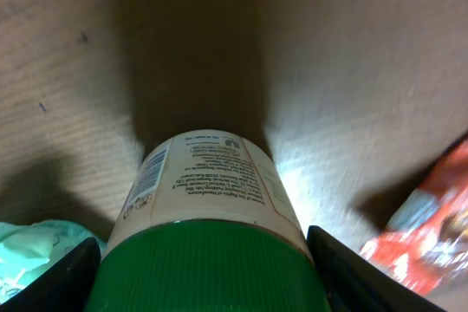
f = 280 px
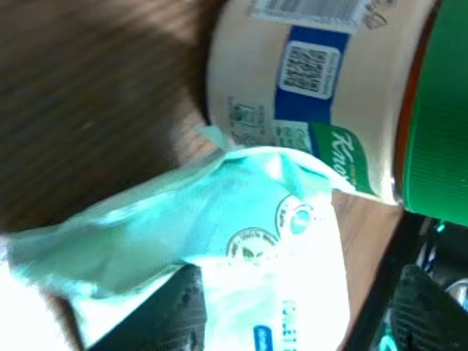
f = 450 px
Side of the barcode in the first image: left.
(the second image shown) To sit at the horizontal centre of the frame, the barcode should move left.
